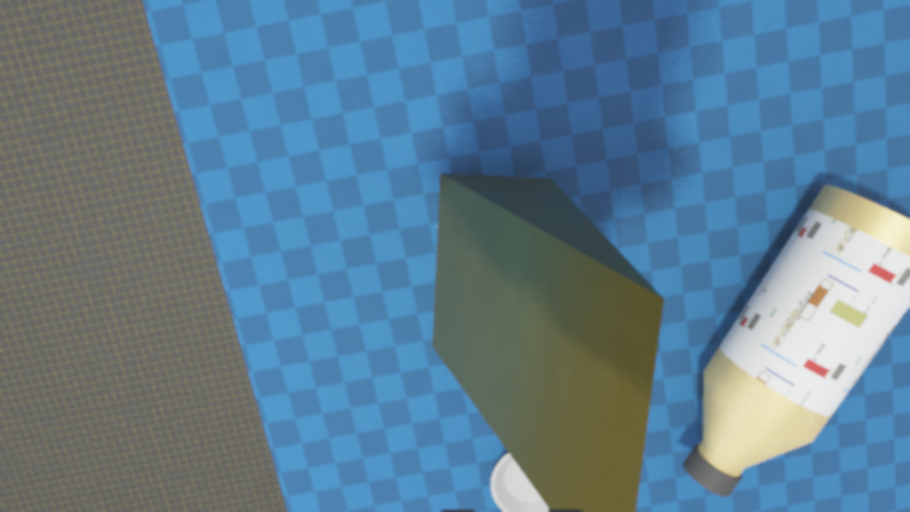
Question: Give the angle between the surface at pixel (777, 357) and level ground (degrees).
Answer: 42 degrees

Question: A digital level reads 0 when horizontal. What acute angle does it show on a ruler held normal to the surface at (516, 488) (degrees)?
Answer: 89 degrees

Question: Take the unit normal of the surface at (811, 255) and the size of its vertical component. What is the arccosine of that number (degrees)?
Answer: 68 degrees

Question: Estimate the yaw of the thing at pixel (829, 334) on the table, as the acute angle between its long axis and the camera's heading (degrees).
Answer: 32 degrees

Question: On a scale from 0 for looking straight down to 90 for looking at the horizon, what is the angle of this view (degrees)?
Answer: 15 degrees

